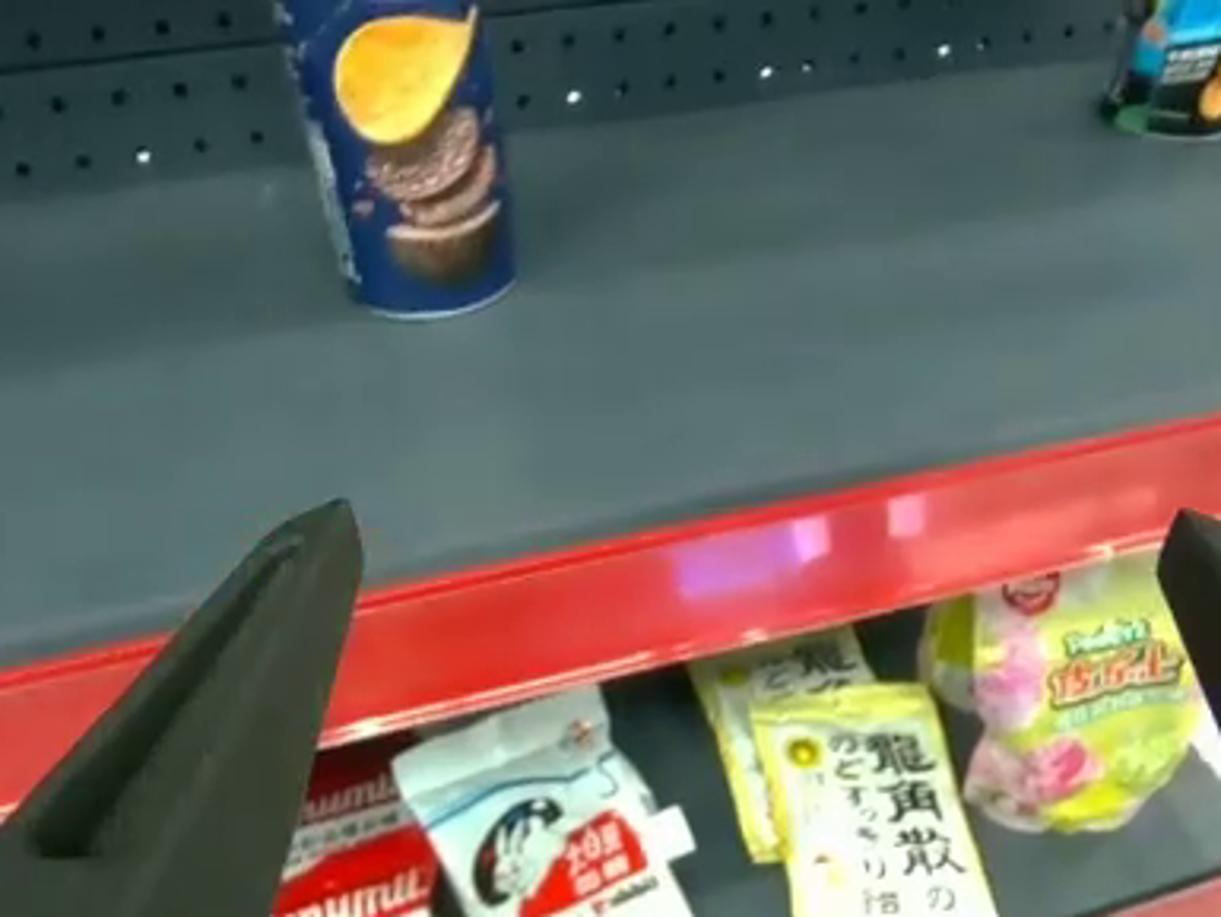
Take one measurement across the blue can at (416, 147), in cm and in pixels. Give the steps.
True size ≈ 6.4 cm
Edges: (318, 168), (495, 131)
Size in the image = √((495 − 318)² + (168 − 131)²) = 181 px
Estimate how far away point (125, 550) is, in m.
0.293
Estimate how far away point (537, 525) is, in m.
0.294
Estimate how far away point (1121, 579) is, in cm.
61.4
